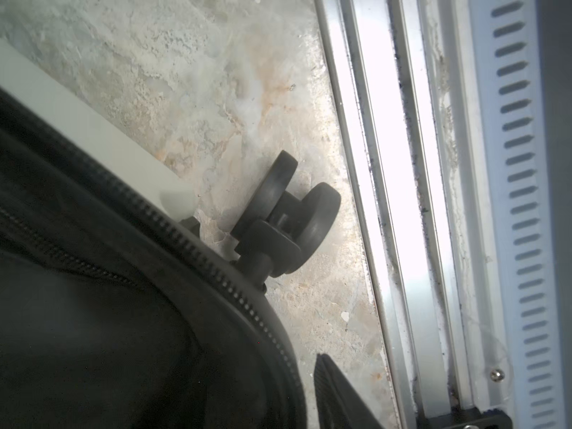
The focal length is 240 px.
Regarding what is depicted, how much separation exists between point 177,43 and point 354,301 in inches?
8.17

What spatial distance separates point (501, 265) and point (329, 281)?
0.419ft

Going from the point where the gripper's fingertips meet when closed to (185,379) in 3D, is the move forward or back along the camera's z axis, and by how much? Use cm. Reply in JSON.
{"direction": "back", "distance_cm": 2.1}

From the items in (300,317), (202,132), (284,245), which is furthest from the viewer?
(300,317)

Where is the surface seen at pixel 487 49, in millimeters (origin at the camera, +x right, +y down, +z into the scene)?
(128, -99, 169)

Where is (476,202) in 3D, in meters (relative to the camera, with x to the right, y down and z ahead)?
(0.134, -0.008, 0.183)

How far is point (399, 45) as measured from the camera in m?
0.16

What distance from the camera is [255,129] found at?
16.2 cm

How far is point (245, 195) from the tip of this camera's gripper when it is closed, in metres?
0.10

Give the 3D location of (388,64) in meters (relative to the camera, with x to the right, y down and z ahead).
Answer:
(0.066, -0.091, 0.165)

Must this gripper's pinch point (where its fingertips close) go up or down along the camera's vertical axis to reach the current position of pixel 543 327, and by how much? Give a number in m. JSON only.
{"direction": "down", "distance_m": 0.029}

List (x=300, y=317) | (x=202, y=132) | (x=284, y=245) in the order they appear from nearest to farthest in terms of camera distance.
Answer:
(x=284, y=245)
(x=202, y=132)
(x=300, y=317)

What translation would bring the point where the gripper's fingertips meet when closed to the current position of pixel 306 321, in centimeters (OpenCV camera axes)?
(2.4, 2.5, 9.1)

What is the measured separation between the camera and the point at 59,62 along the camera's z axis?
144 millimetres

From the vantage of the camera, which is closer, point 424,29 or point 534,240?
point 424,29

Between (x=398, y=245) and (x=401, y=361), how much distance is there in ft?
0.30

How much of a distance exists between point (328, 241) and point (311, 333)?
69 millimetres

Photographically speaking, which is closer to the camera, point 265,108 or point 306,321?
point 265,108

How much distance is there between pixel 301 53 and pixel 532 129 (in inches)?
6.41

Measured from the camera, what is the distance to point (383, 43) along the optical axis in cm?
16.3

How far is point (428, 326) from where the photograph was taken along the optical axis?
19.5cm

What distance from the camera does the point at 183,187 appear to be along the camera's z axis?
160 millimetres

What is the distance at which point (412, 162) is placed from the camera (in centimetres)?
17.5

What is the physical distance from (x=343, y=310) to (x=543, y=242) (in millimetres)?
152

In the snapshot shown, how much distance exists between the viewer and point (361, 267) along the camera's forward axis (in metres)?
0.18

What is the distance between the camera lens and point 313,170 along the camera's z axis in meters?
0.17

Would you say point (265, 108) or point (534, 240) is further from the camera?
point (534, 240)
